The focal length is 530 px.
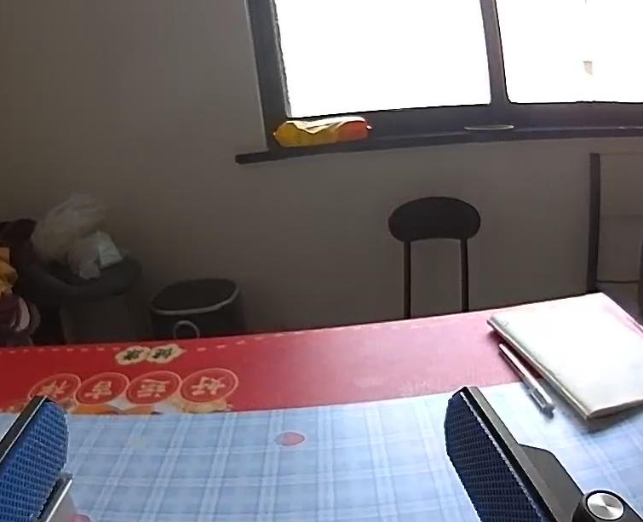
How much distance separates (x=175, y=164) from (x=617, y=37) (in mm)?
1492

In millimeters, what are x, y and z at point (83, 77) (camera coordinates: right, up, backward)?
(-657, 522, -1307)

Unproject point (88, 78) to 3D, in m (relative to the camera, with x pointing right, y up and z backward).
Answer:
(-0.641, 0.518, -1.309)

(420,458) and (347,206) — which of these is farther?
(347,206)

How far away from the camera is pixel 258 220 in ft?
4.671

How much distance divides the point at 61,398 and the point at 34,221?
35.47 inches

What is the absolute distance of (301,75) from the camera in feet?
4.794

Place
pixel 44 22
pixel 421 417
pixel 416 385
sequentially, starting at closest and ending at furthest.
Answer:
pixel 421 417
pixel 416 385
pixel 44 22

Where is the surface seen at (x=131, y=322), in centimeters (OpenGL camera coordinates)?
(-53.9, -17.6, -142.7)

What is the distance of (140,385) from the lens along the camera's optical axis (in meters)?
0.628

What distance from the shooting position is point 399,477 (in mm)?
434

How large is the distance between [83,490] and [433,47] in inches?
56.84

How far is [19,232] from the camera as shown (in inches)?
47.97

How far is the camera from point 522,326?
2.143ft

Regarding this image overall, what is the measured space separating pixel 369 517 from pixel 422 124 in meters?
1.266

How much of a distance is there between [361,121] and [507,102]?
0.497 meters

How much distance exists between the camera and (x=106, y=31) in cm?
127.8

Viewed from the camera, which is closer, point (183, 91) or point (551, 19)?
point (183, 91)

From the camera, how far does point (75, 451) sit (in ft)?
1.608

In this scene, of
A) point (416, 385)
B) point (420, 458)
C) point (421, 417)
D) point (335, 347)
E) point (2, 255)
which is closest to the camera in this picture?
point (420, 458)

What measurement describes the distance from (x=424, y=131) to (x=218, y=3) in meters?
0.672

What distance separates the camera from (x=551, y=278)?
1.494m
